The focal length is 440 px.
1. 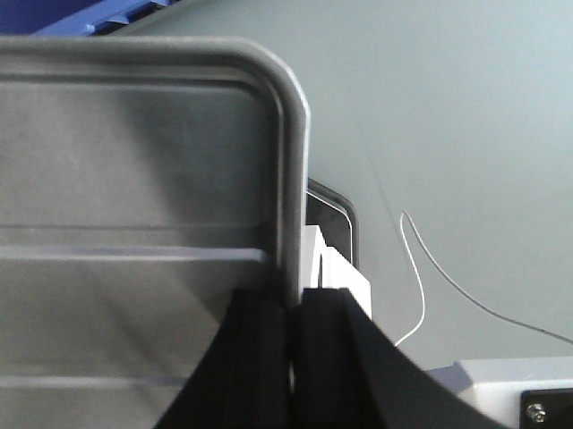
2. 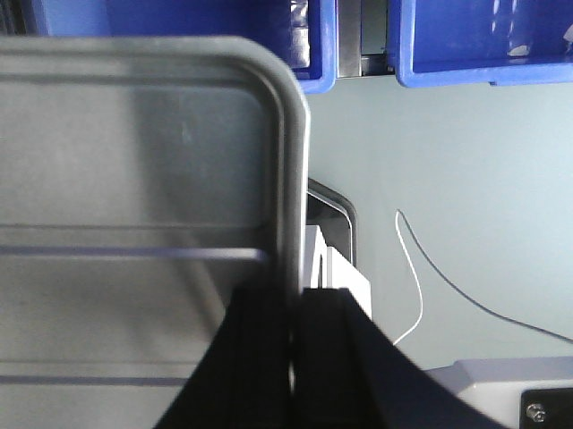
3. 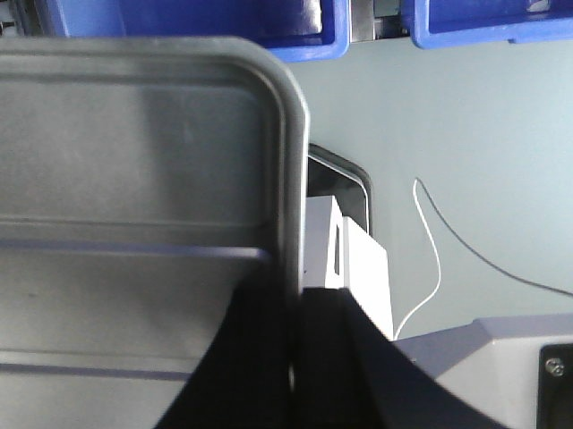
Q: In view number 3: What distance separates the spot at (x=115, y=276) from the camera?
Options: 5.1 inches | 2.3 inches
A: 5.1 inches
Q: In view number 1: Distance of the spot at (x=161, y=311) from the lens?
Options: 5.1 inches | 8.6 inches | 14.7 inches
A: 5.1 inches
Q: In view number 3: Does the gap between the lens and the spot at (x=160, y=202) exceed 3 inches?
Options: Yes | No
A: Yes
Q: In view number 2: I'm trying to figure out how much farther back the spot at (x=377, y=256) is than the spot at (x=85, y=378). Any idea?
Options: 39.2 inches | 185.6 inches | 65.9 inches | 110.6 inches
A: 39.2 inches
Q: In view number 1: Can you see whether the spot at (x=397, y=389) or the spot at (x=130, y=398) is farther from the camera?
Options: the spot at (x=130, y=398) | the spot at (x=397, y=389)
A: the spot at (x=130, y=398)
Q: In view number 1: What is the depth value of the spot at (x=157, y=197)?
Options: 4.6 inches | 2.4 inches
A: 4.6 inches
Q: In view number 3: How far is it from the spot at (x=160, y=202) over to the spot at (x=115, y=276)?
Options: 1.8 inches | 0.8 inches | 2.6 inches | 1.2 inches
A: 1.2 inches
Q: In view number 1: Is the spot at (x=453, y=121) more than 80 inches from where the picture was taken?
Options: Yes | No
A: No
